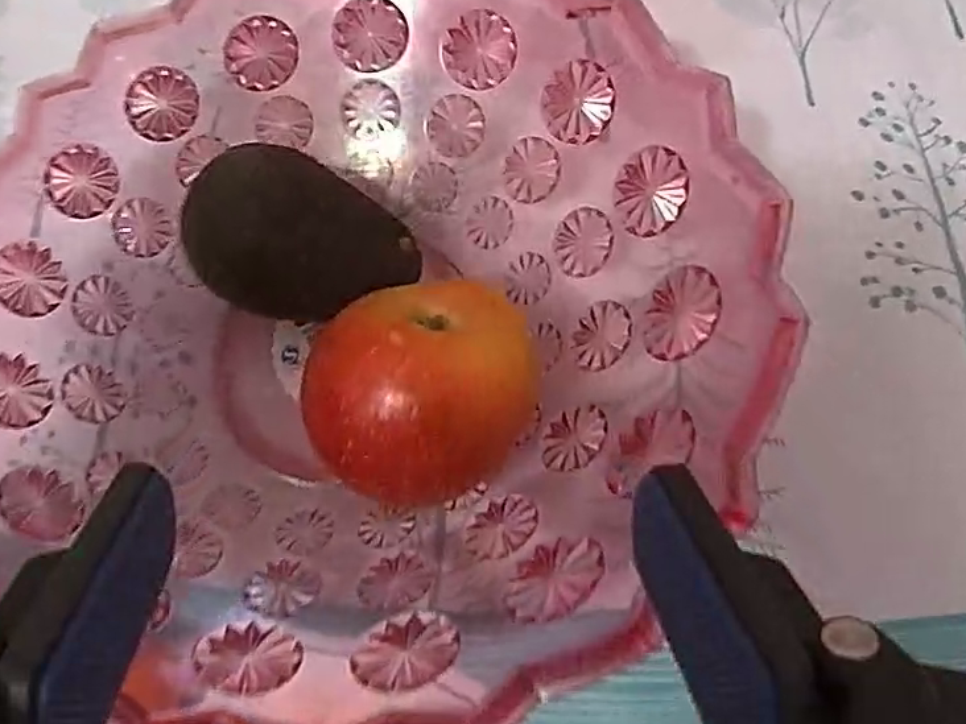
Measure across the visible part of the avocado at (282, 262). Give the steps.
Real size ≈ 5.6 cm
Edge pixels: (248, 312), (342, 176)
Size in the image = √((342 − 248)² + (312 − 176)²) = 165 px
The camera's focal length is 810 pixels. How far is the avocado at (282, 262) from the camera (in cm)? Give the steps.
Depth = focal length × real size ÷ size in the image = 810 × 5.6 ÷ 165 = 27.5 cm
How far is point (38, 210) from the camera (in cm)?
27.5
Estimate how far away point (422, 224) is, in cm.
29.8
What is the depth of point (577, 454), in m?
0.226
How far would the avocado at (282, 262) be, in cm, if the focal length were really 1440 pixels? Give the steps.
Depth = focal length × real size ÷ size in the image = 1440 × 5.6 ÷ 165 = 48.9 cm
